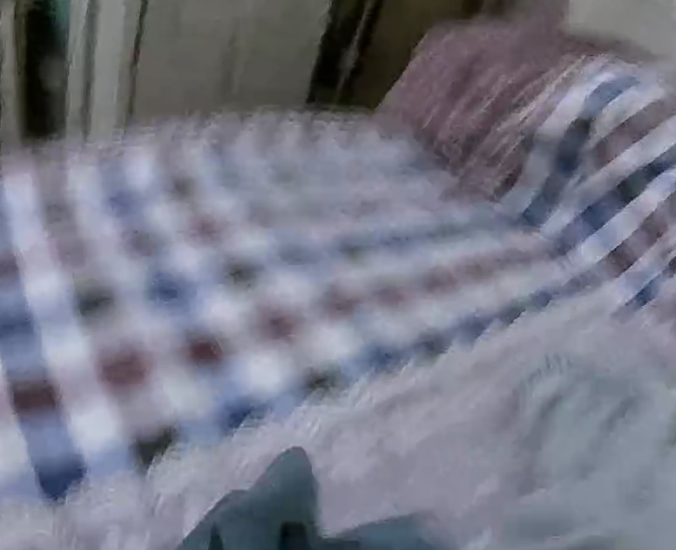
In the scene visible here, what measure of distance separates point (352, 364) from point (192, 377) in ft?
0.254

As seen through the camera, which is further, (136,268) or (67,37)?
(67,37)

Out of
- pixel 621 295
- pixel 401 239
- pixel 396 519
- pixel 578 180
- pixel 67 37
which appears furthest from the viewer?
pixel 67 37

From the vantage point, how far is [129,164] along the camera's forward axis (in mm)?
332

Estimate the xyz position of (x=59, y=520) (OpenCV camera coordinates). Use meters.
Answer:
(-0.091, 0.078, 0.146)

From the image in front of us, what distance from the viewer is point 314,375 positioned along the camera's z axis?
24.1 centimetres

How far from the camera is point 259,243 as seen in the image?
0.307m

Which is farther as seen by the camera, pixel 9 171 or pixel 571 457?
pixel 9 171

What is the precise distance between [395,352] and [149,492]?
0.476 ft

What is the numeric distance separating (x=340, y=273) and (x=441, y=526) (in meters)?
0.156

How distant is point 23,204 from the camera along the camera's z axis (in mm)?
266

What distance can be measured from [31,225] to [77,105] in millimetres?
668

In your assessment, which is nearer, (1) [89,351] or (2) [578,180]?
(1) [89,351]

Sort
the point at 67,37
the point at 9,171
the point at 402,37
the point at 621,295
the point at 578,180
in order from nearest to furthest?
the point at 9,171
the point at 621,295
the point at 578,180
the point at 67,37
the point at 402,37

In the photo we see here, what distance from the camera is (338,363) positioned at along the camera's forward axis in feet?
0.824

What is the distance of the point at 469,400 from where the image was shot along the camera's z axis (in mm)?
264

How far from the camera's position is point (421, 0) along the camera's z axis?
939 millimetres

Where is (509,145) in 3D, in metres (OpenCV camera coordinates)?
(0.176, -0.139, 0.525)

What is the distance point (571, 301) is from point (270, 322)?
0.242m

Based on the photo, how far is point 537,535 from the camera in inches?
7.85

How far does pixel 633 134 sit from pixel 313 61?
66.9 cm

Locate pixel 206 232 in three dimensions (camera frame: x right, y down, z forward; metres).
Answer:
(-0.074, -0.026, 0.300)

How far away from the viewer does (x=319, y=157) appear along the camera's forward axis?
1.396 ft
